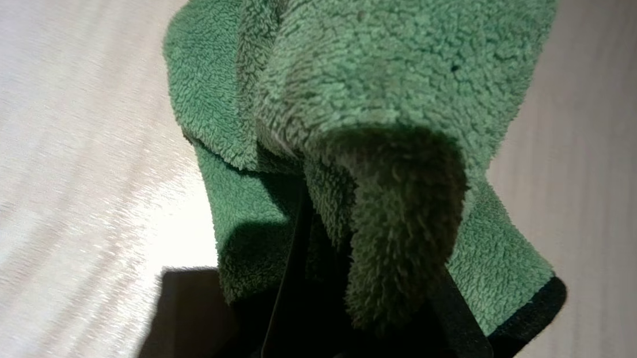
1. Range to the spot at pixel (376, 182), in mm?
Close to 68 millimeters.
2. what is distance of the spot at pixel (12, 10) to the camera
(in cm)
I'd say 13.3 centimeters.
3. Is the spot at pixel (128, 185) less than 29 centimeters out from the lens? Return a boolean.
True
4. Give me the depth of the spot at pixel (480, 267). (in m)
I'd say 0.116 meters.
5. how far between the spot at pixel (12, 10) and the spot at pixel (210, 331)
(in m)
Approximately 0.132 meters.
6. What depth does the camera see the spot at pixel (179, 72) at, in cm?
About 12.2 centimeters from the camera.
